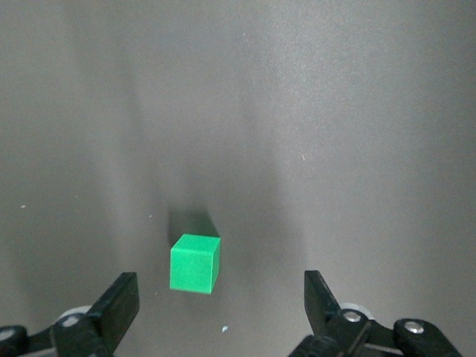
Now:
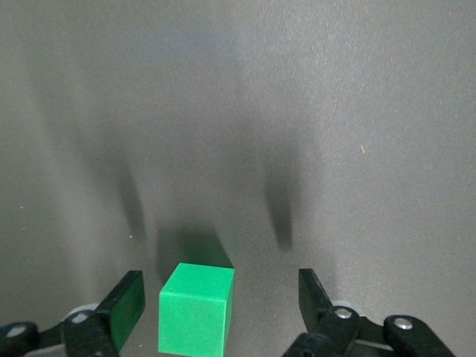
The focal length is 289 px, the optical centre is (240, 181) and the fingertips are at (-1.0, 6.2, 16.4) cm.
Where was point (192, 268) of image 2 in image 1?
[191, 237]
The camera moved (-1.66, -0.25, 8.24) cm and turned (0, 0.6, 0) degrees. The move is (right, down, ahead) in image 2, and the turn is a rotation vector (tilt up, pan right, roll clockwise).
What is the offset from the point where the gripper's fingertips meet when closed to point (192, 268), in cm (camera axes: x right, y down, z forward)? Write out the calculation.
In image 1: (191, 237)
Lens distortion: small
Corrected for the turn = (191, 237) rotated by (0, -0.6, 0) degrees = (188, 237)
Parallax in y = 237 - 268 = -31 px
Pixels from centre = 237 - 181 = 56 px
Depth = (focal length * move down - pixels from centre * move ahead) / parallax = (289 * (-0.25) - 56 * 8.24) / (-31) = (-72.25 - 461.44) / (-31) = -533.69 / (-31) = 17.2 cm
Right of the camera = (x - centre x) * depth / focal length = (192 - 240) * 17.2 / 289 = -2.9 cm
Down from the camera = (y - centre y) * depth / focal length = (268 - 181) * 17.2 / 289 = 5.2 cm
From the fingertips = (right, down, depth) - fingertips = (-2.9, 5.2, 17.2) - (-1.0, 6.2, 16.4) = (-1.9, -1.0, 0.8) cm
Would the fingertips close on that exact spot? maybe
